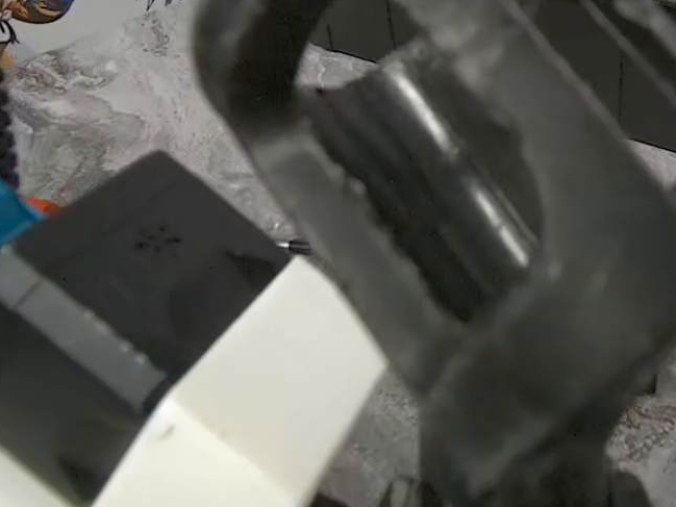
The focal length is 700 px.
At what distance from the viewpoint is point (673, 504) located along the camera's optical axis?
246mm

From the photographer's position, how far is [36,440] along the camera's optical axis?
108 mm

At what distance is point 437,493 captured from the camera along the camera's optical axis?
74 millimetres

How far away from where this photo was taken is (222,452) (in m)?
0.09

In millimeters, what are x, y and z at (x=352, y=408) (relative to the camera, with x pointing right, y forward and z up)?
(3, 98, -18)

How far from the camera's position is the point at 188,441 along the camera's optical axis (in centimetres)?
9.3

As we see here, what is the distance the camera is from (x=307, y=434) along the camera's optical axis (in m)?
0.10

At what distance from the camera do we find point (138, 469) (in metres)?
0.10

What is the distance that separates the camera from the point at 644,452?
10.32 inches

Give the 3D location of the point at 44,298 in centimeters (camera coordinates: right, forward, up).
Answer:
(-3.3, 9.7, -0.4)

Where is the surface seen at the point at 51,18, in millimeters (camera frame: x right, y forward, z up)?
(-266, 742, 217)

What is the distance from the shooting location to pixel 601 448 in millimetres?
64
